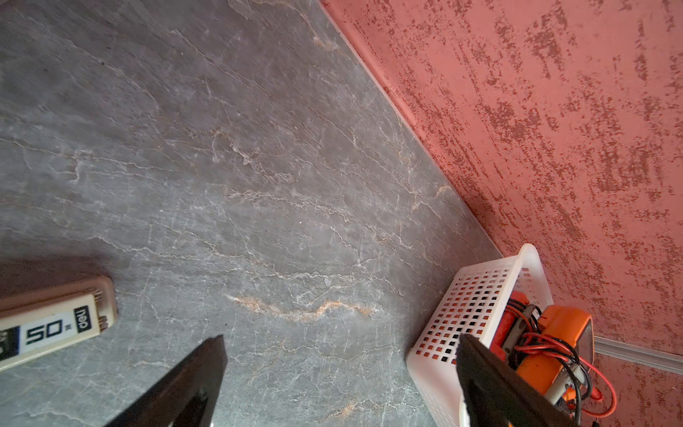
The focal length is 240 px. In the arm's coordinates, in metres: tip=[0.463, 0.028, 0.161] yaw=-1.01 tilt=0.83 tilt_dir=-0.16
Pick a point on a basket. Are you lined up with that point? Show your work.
Basket: pixel (470, 309)
Where the gripper would land if lowered vertically: (241, 289)
Gap right in the image ≈ 0.270 m
Gap up in the image ≈ -0.043 m
Image right, in the arm's axes = (cos(yaw), sin(yaw)) = (cos(-1.01), sin(-1.01)) = (0.532, -0.847)
Image up, in the arm's axes = (-sin(yaw), cos(yaw)) = (0.847, 0.532)
Move = gap right × image right + gap up × image up = 0.270 × (0.532, -0.847) + (-0.043) × (0.847, 0.532) = (0.107, -0.252) m
Target = tip + move = (0.463, 0.028) + (0.107, -0.252) = (0.570, -0.224) m
Length of the move = √(0.107² + (-0.252)²) = 0.274 m
Lined up (within 0.02 m)? 0.274 ≥ 0.02, so no
